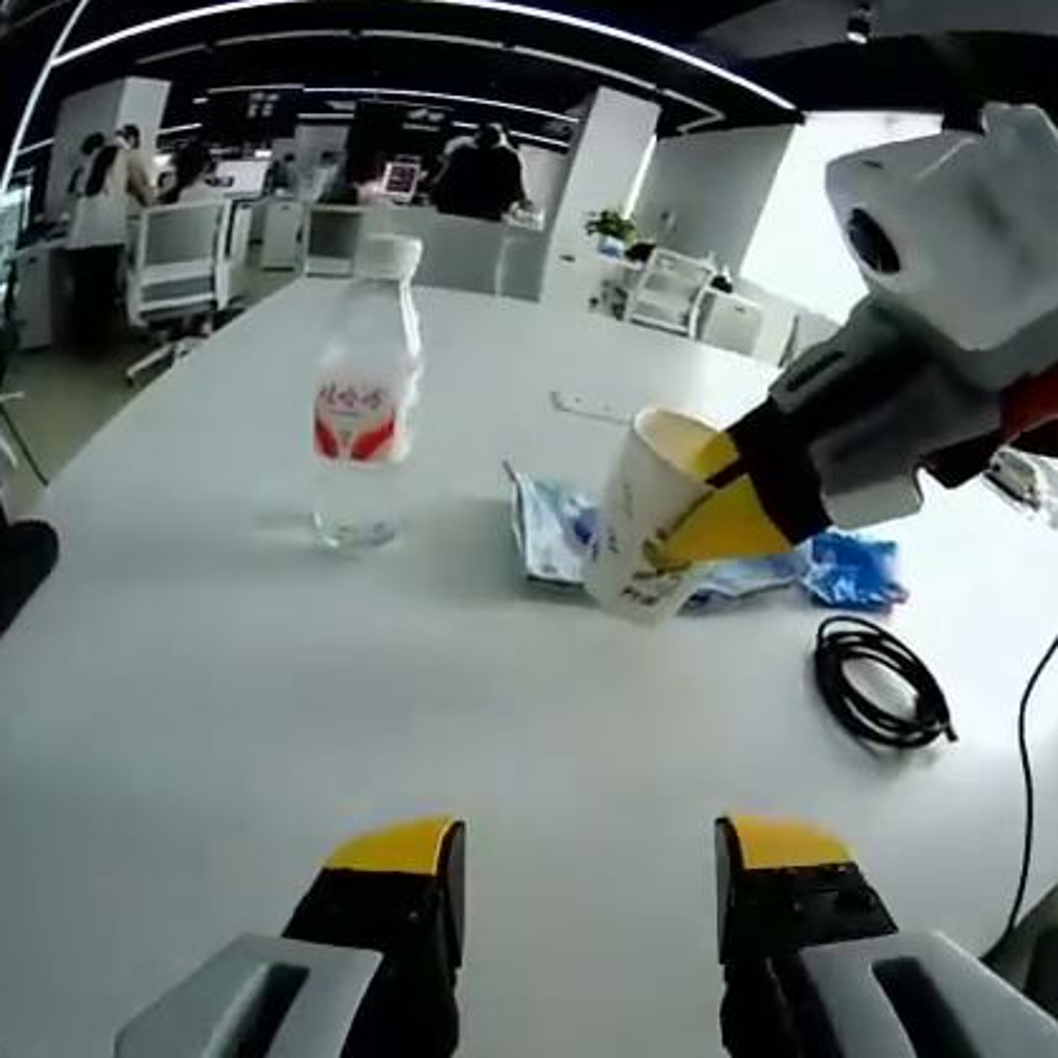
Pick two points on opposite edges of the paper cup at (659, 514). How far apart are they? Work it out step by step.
True size ≈ 9.0 cm
Endpoints: (629, 617), (688, 418)
Size in the image = √((688 - 629)² + (617 - 418)²) = 208 px
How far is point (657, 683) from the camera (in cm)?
27.6
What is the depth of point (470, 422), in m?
0.452
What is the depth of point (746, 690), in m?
0.289
